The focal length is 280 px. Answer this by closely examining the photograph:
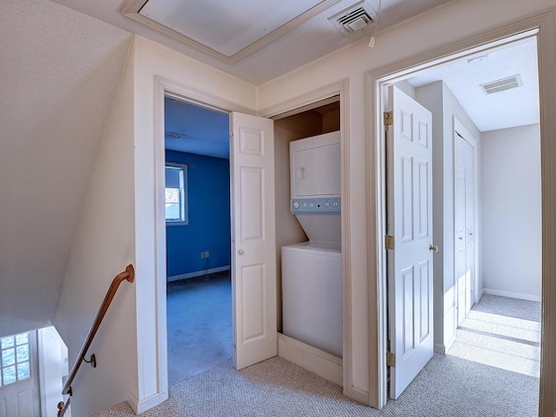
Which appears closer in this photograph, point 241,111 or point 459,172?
point 241,111

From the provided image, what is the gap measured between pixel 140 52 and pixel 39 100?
70 cm

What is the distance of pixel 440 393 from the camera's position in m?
1.83

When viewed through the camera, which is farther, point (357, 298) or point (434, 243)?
point (434, 243)

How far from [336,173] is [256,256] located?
95 centimetres

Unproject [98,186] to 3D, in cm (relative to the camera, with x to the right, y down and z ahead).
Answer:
(-142, -17, 226)

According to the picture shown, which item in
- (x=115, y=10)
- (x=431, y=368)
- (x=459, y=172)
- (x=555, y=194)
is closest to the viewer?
(x=555, y=194)

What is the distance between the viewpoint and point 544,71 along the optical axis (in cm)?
114

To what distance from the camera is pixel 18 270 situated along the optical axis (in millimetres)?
2701

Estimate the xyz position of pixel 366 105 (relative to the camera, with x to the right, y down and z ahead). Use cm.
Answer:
(57, -66, 173)

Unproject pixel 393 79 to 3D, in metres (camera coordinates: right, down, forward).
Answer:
(0.72, -0.80, 1.67)

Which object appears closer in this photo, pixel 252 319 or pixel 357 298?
pixel 357 298

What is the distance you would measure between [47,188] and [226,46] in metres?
1.77

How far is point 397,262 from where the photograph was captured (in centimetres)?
179

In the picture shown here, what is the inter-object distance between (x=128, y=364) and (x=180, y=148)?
4037mm

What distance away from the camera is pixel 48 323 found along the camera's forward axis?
365 cm

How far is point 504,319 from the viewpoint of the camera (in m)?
3.07

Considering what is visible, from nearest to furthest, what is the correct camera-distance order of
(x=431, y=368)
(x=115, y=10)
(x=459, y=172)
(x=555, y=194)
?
(x=555, y=194) → (x=115, y=10) → (x=431, y=368) → (x=459, y=172)

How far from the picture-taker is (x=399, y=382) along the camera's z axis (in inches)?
71.2

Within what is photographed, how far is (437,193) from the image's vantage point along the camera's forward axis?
7.93 ft

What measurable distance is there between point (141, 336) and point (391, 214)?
1744 millimetres

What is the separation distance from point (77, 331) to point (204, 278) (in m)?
2.76

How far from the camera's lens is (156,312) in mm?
1794
